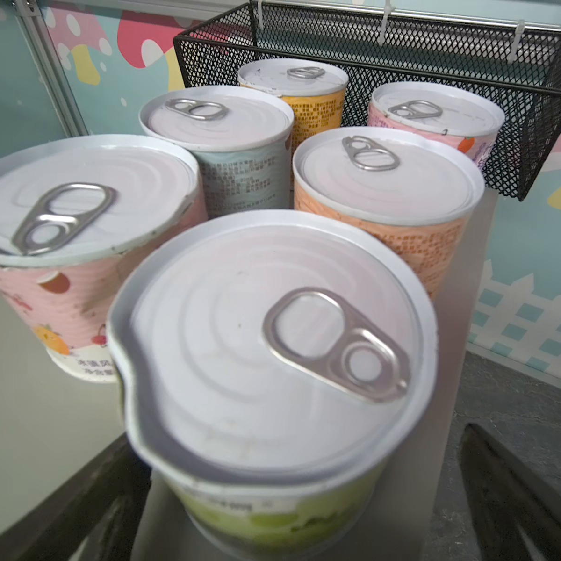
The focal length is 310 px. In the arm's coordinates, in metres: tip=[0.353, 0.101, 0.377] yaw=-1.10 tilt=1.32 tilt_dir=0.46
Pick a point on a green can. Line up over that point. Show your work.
Green can: at (276, 340)
Going straight down, the gripper lands at: (301, 447)
Error right in the picture ≈ -0.009 m
Error up in the picture ≈ 0.005 m
Picture right, in the arm's axes = (cos(yaw), sin(yaw)) = (cos(-1.10), sin(-1.10)) = (0.454, -0.891)
Picture up, in the arm's axes = (-sin(yaw), cos(yaw)) = (0.891, 0.454)
Move = error right × picture right + error up × picture up = -0.009 × (0.454, -0.891) + 0.005 × (0.891, 0.454) = (0.000, 0.010) m
New position = tip + move = (0.353, 0.101) + (0.000, 0.010) = (0.353, 0.111) m
Distance to move = √(0.000² + 0.010²) = 0.010 m
Already lined up (within 0.02 m)? 0.010 < 0.02, so yes
